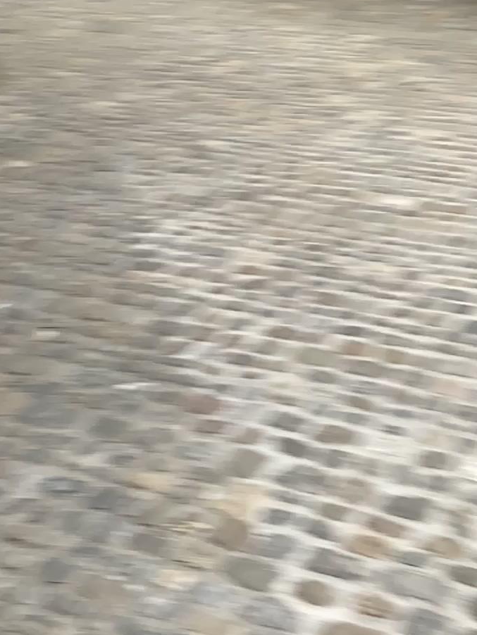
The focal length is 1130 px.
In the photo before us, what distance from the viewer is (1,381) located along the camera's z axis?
303 centimetres

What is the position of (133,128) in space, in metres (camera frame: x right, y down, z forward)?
(-0.45, -0.82, 4.82)

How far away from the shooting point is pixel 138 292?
346 centimetres

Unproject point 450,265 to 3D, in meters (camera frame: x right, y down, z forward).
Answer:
(0.66, -0.16, 3.53)

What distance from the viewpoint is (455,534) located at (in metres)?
2.37

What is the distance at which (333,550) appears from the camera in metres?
2.33

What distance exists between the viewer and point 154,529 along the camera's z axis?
7.91 feet

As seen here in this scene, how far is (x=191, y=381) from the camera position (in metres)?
2.96

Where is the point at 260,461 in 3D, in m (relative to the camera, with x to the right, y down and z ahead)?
(0.05, 0.33, 2.63)

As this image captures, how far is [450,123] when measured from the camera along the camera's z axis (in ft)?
15.7

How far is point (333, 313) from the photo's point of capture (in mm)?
3270

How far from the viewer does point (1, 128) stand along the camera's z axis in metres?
4.89
